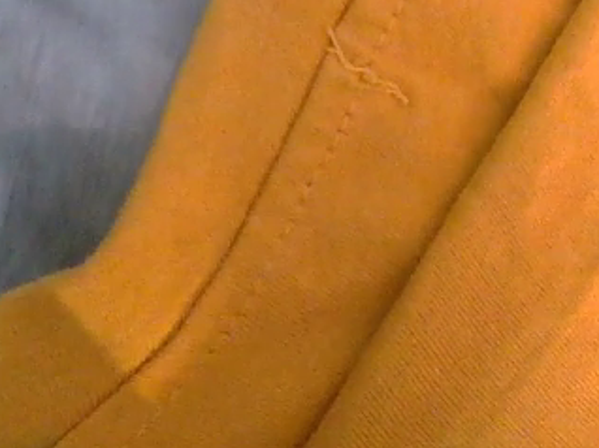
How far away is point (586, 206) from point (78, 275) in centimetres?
7.0

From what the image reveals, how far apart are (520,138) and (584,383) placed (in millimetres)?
37

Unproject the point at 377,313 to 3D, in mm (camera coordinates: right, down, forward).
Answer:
(11, 12, 98)

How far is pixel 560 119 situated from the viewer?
4.07 inches

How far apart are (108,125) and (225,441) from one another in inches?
1.60

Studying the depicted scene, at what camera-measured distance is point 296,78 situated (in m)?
0.097

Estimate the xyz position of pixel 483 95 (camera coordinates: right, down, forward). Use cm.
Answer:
(2.6, -1.8, 10.3)

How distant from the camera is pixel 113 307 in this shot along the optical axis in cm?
8.8

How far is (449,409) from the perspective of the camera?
0.097 meters

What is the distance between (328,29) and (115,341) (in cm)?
4.7

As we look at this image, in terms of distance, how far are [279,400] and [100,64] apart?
4.6 centimetres

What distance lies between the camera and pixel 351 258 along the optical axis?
97 millimetres

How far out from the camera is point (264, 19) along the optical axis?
95mm

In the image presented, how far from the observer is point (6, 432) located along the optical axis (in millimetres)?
85

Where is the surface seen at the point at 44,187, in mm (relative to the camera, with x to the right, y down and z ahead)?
(-29, -4, 88)

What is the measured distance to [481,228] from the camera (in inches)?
3.93

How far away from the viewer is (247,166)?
95mm
